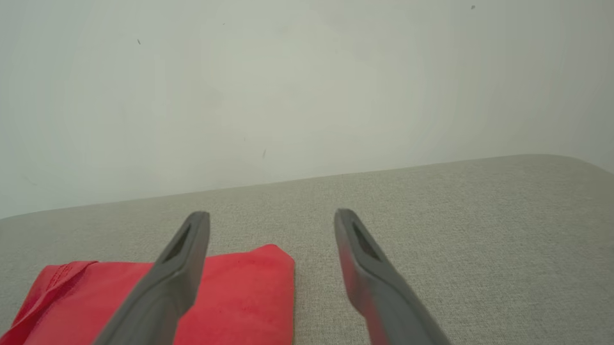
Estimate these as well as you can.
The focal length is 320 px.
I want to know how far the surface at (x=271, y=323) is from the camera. 20 centimeters
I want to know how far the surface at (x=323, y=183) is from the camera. 45 centimeters
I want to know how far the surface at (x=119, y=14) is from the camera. 56 centimeters
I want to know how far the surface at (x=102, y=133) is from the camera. 64 centimeters
